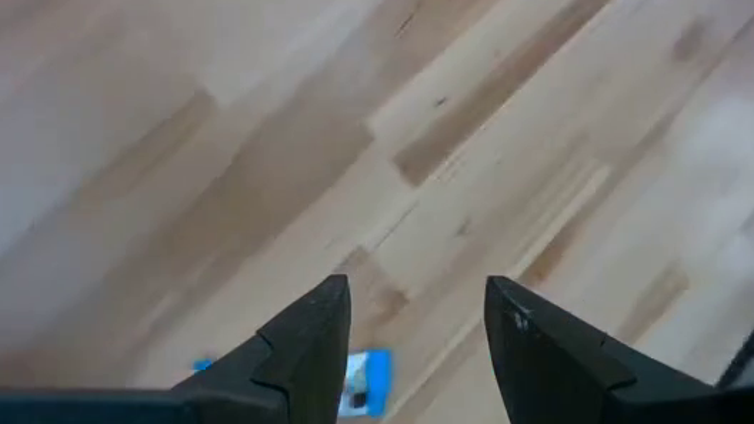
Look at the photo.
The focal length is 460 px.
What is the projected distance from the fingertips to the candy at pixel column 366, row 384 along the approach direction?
Around 9.5 cm
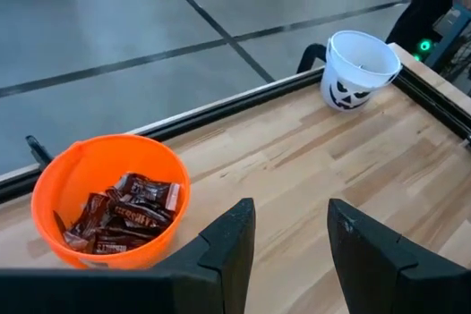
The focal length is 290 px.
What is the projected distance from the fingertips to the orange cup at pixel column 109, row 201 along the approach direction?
Around 18.3 cm
